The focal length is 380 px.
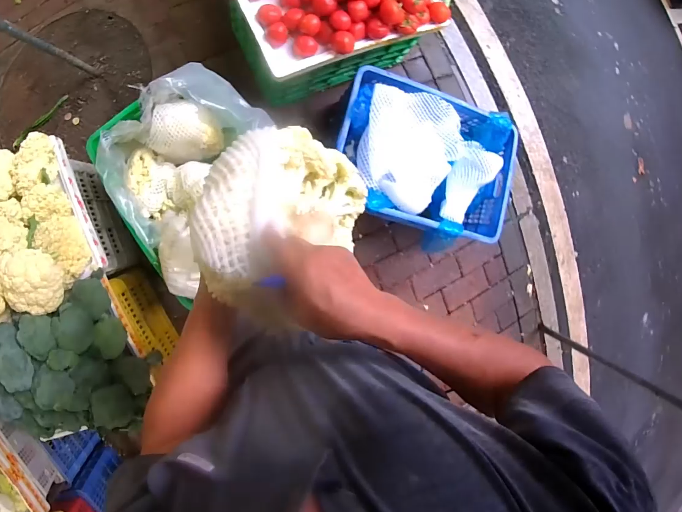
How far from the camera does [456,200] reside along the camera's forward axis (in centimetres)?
114.5

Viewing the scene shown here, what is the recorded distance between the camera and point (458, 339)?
0.369 meters

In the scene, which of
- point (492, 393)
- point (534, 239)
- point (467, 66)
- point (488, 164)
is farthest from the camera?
point (534, 239)

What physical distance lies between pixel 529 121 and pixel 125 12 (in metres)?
1.921

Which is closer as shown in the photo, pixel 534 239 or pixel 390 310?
pixel 390 310

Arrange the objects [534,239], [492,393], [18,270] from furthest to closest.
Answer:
[534,239]
[18,270]
[492,393]

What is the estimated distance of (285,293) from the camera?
1.194 feet

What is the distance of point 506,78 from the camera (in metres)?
1.600

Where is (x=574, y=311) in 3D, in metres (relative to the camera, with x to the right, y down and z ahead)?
(1.347, 0.333, 1.826)

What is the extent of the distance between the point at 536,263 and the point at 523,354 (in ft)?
4.695

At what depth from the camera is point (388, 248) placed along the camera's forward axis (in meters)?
1.458

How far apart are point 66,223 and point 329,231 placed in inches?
32.64

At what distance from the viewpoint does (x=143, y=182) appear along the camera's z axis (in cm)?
94.3

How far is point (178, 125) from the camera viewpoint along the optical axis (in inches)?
35.37

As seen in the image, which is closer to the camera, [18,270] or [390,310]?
[390,310]

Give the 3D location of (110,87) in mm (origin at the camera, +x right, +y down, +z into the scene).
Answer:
(-879, -654, 1146)

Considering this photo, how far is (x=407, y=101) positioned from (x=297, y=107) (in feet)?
1.467

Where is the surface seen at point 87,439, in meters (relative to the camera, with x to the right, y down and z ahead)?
(-1.040, 0.826, 1.201)

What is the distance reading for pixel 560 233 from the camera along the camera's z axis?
1.758 metres

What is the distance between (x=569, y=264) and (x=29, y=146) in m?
2.390

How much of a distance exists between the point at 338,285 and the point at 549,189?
5.844ft

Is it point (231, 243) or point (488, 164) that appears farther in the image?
point (488, 164)

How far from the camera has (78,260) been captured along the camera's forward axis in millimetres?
848
